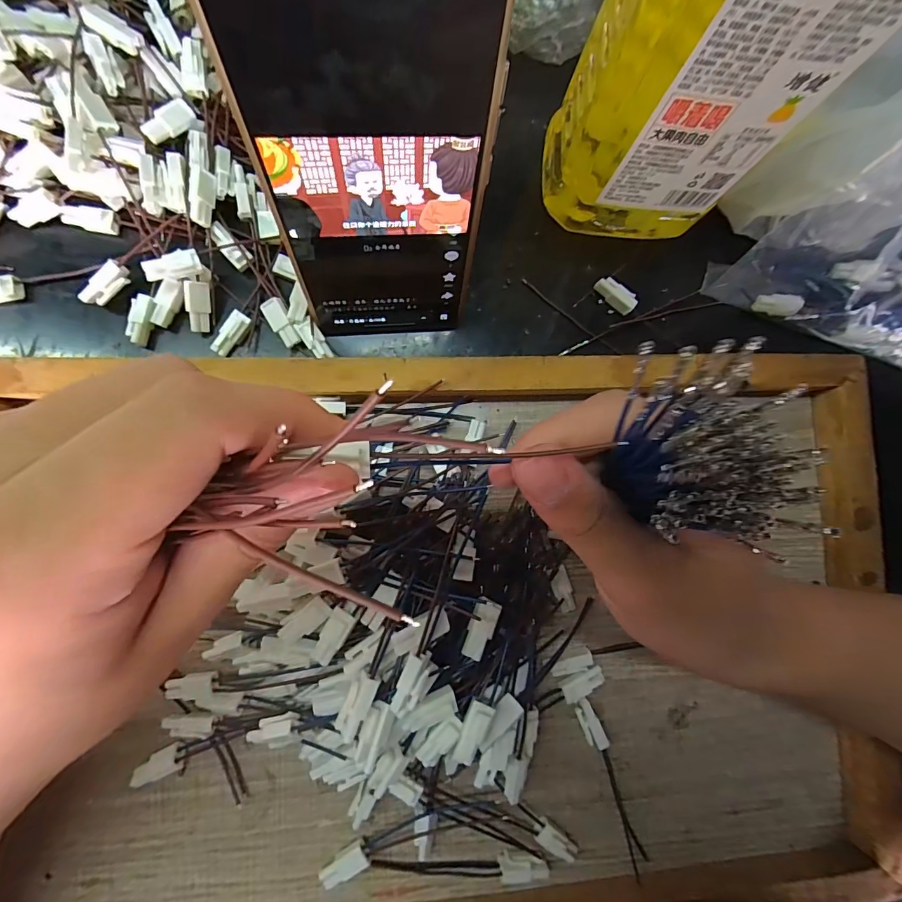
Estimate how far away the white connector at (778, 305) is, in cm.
26.3
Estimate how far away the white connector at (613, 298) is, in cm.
25.3
